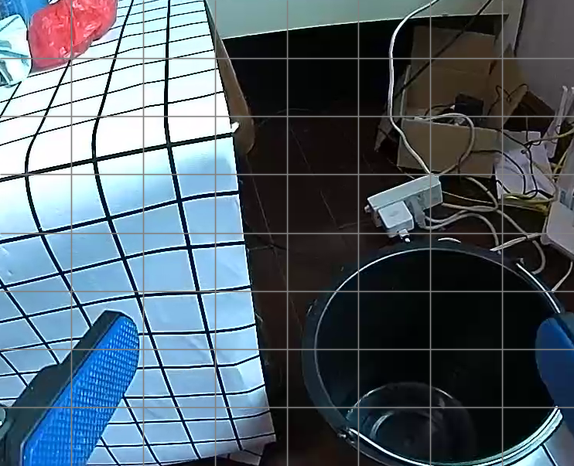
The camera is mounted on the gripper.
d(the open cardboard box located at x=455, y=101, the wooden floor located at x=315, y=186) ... 41.1 centimetres
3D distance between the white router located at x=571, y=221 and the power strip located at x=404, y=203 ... 30.8 centimetres
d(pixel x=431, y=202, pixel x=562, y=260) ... 26.0 centimetres
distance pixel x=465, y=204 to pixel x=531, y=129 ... 34.1 centimetres
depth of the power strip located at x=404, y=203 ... 79.5 centimetres
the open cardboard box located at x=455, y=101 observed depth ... 102.4 centimetres
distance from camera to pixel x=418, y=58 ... 99.7 centimetres
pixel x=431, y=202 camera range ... 80.8 centimetres
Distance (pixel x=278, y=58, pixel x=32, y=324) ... 106.9 centimetres
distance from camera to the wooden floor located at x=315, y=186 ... 91.6 centimetres
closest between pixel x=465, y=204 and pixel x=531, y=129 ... pixel x=465, y=204
